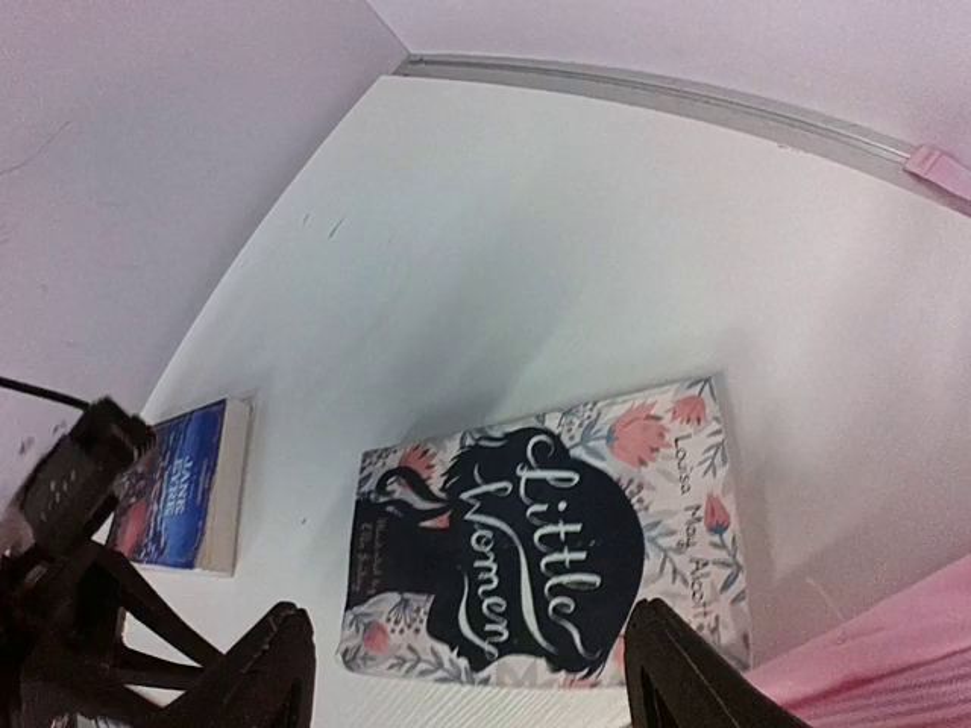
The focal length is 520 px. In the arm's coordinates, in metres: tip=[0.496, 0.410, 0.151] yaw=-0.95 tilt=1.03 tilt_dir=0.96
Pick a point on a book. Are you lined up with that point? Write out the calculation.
Book: at (510, 542)
Going straight down, the gripper lands at: (641, 612)
Offset right in the picture ≈ -0.053 m
Offset up in the picture ≈ 0.036 m
Picture right, in the arm's axes = (cos(yaw), sin(yaw)) = (cos(-0.95), sin(-0.95)) = (0.582, -0.813)
Picture up, in the arm's axes = (-sin(yaw), cos(yaw)) = (0.813, 0.582)
Move = offset right × picture right + offset up × picture up = -0.053 × (0.582, -0.813) + 0.036 × (0.813, 0.582) = (-0.002, 0.064) m
Target = tip + move = (0.496, 0.410) + (-0.002, 0.064) = (0.494, 0.474) m
Distance to move = √((-0.002)² + 0.064²) = 0.064 m
Lined up (within 0.02 m)? 0.064 ≥ 0.02, so no
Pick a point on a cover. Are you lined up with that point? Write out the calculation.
Cover: at (160, 516)
Going straight down, the gripper lands at: (641, 612)
Offset right in the picture ≈ -0.392 m
Offset up in the picture ≈ 0.067 m
Picture right, in the arm's axes = (cos(yaw), sin(yaw)) = (cos(-0.95), sin(-0.95)) = (0.582, -0.813)
Picture up, in the arm's axes = (-sin(yaw), cos(yaw)) = (0.813, 0.582)
Move = offset right × picture right + offset up × picture up = -0.392 × (0.582, -0.813) + 0.067 × (0.813, 0.582) = (-0.174, 0.358) m
Target = tip + move = (0.496, 0.410) + (-0.174, 0.358) = (0.322, 0.768) m
Distance to move = √((-0.174)² + 0.358²) = 0.398 m
Lined up (within 0.02 m)? 0.398 ≥ 0.02, so no
